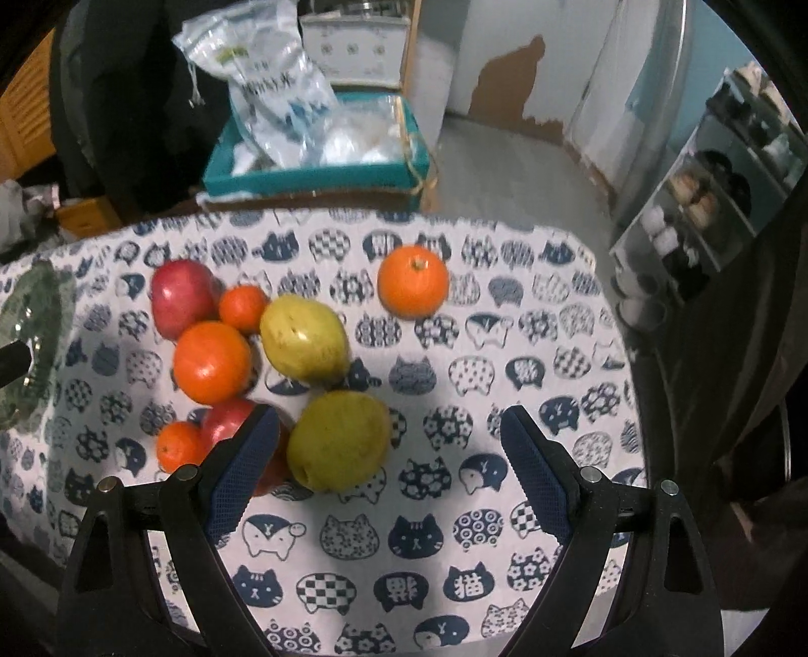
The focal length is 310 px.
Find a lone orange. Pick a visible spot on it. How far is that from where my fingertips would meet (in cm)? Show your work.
Where the fingertips would meet: at (393, 413), depth ≈ 12.9 cm
Lone orange: at (413, 280), depth ≈ 24.8 cm
Ahead = object depth - fingertip depth = 24.8 - 12.9 = 11.9 cm
Right of the fingertips ≈ 1.7 cm
Down from the fingertips ≈ -7.4 cm
Straight-line distance = √(ahead² + right² + down²) = √(11.9² + 1.7² + (-7.4)²) = 14.1 cm
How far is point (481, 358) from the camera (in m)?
0.276
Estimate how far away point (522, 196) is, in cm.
102.1
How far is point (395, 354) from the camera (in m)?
0.273
